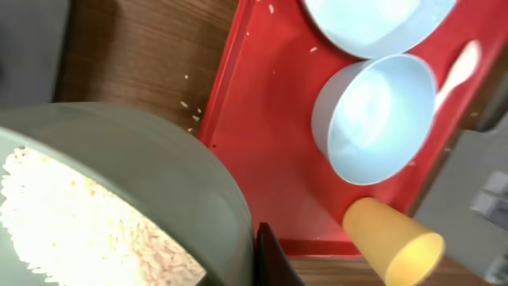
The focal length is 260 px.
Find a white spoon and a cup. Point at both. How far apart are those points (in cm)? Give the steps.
White spoon: pixel (464, 66), depth: about 28.9 cm
Cup: pixel (401, 247), depth: about 24.5 cm
Offset in the image plane: about 21.2 cm
Depth offset = 28.9 - 24.5 = 4.4 cm
Straight-line distance = sqrt(offset in the image plane^2 + depth offset^2) = sqrt(21.2^2 + 4.4^2) = 21.7 cm
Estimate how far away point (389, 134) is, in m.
0.27
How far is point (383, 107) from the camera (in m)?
0.27
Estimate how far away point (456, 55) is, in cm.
28.8
